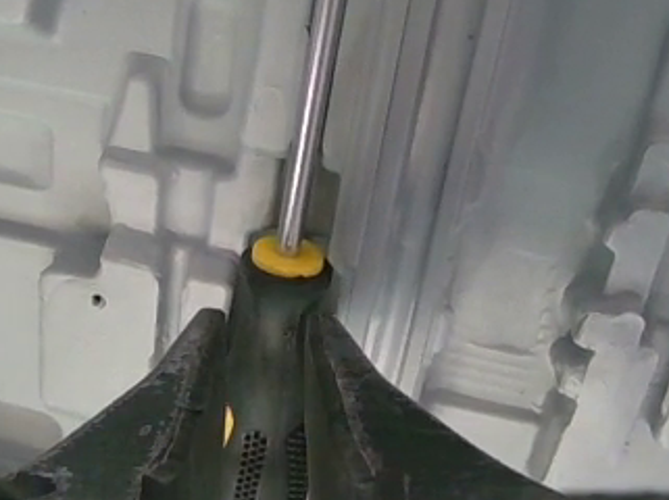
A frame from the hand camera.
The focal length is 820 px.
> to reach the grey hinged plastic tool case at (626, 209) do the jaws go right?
yes
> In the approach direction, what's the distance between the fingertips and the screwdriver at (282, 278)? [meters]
0.010 m
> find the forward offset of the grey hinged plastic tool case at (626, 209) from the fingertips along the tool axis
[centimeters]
1.5 cm
